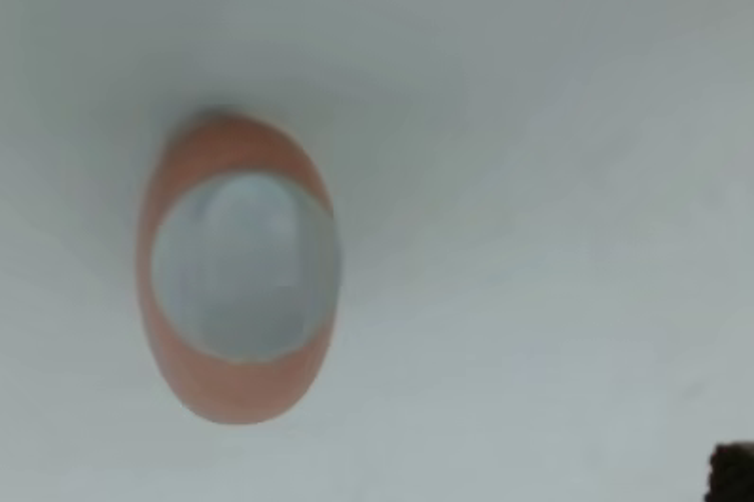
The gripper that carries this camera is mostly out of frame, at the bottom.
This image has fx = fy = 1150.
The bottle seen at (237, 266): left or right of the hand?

left

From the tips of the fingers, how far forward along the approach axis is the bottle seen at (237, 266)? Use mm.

45

